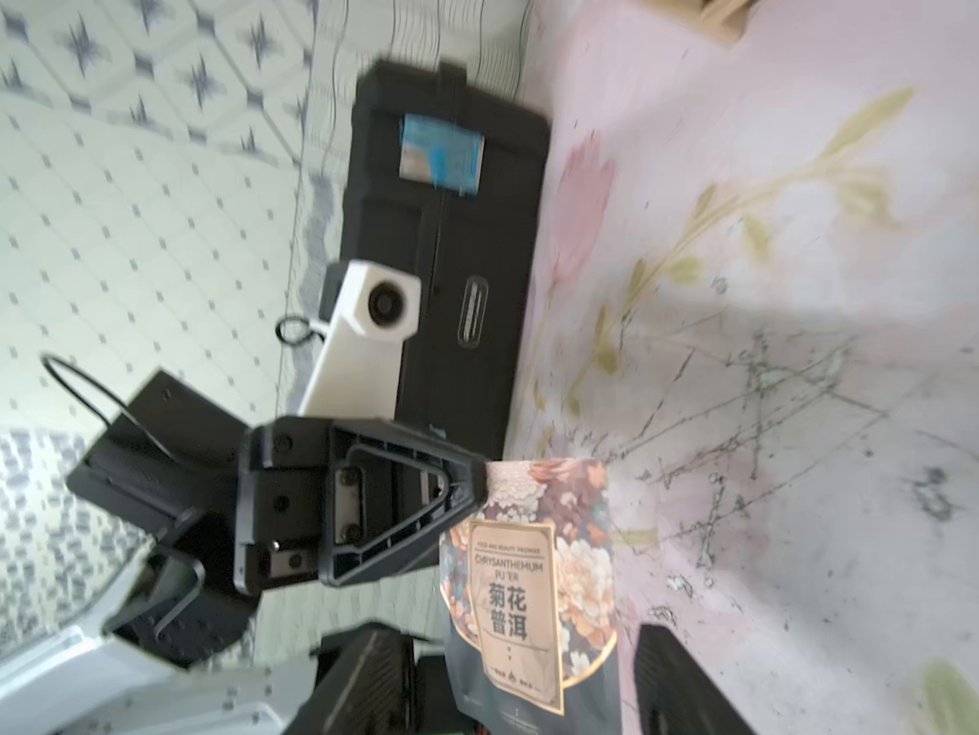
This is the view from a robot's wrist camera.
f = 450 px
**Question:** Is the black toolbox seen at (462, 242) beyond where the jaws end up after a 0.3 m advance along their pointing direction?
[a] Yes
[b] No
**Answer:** a

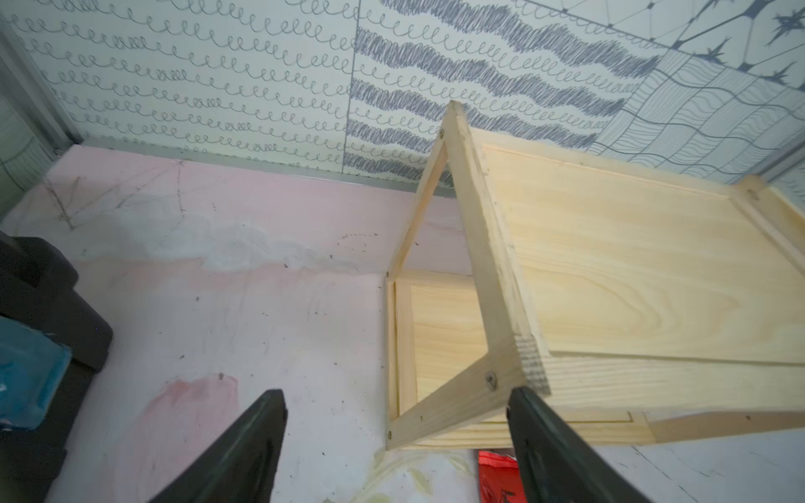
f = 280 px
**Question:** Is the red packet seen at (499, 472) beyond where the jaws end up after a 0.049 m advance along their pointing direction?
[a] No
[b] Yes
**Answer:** b

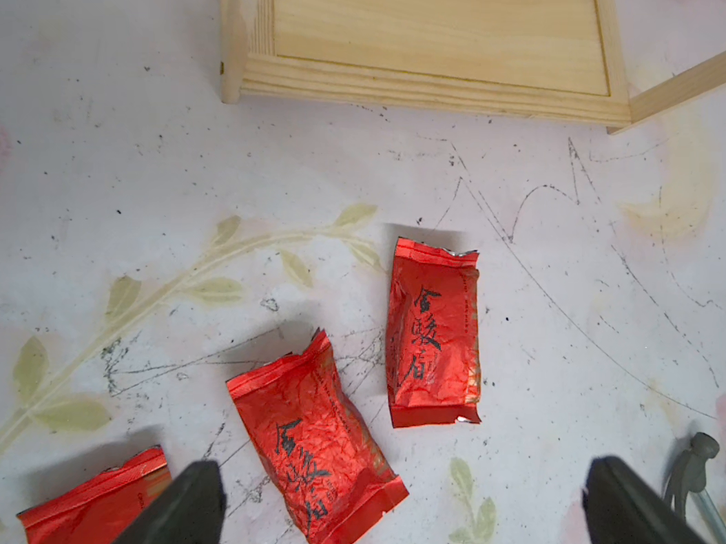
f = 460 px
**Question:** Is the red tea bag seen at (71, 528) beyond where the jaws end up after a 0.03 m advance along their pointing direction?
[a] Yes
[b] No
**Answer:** a

